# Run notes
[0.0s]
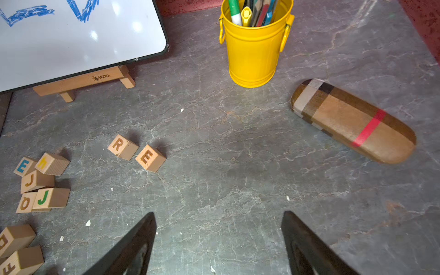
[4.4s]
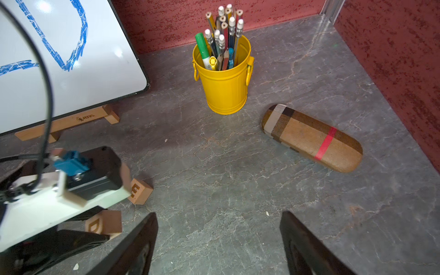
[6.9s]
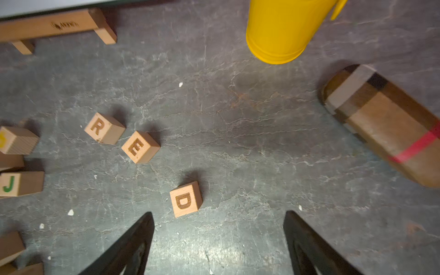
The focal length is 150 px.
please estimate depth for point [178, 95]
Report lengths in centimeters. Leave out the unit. 23.7
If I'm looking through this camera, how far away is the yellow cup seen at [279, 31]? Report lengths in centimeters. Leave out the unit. 17.5
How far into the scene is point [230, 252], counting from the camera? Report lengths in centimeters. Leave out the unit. 20.2
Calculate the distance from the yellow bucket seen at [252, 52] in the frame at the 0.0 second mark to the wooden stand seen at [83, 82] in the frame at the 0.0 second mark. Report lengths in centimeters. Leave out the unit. 32.9
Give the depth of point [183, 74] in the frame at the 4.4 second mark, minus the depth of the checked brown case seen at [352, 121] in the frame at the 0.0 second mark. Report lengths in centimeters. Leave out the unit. 19.0
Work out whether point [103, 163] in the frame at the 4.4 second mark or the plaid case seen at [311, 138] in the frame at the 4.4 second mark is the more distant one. plaid case seen at [311, 138] in the frame at the 4.4 second mark
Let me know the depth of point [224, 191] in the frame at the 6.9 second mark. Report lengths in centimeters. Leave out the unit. 21.3
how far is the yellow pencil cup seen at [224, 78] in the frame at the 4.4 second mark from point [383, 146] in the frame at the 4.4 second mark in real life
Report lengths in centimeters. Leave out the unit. 29.6
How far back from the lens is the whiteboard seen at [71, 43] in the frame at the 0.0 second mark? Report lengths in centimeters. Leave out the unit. 28.3
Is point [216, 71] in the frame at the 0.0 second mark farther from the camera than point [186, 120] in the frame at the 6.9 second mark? Yes.
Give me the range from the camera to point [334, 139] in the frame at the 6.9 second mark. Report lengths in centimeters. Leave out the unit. 20.8
